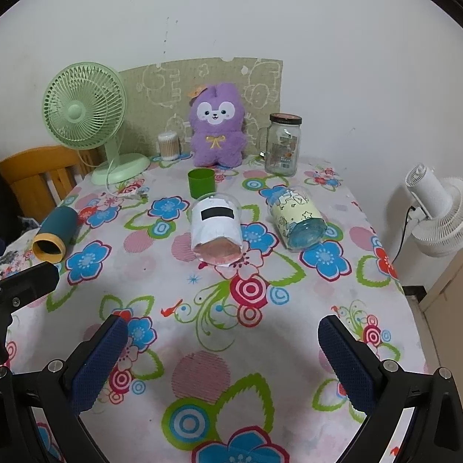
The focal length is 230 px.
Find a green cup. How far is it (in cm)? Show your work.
Pixel: (201, 179)
Edge pixels: (188, 184), (215, 181)
Apparent size = √((215 − 188)² + (184 − 181)²) = 27 px
Real size ≈ 4.9 cm
Distance = focal length × real size ÷ apparent size = 230 × 4.9 ÷ 27 = 41.7 cm
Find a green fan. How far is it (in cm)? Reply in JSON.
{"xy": [84, 102], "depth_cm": 31.9}
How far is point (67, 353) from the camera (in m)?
0.205
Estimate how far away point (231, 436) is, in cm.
15.4
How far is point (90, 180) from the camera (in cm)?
53.4
